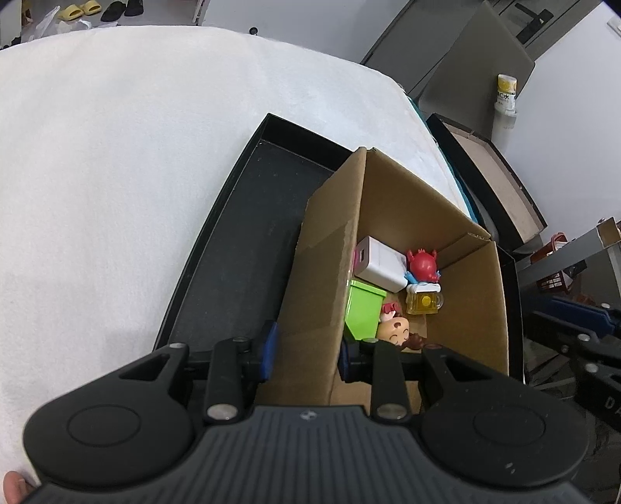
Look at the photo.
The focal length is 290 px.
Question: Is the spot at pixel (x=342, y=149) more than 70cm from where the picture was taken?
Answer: Nope

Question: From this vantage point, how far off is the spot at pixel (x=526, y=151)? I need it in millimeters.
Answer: 695

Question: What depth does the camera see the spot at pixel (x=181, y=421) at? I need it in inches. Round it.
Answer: 2

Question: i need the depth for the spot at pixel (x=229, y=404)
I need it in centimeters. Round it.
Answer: 6

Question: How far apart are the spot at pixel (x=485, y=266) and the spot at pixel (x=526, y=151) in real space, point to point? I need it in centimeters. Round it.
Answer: 82

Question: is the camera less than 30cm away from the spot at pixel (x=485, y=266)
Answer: Yep

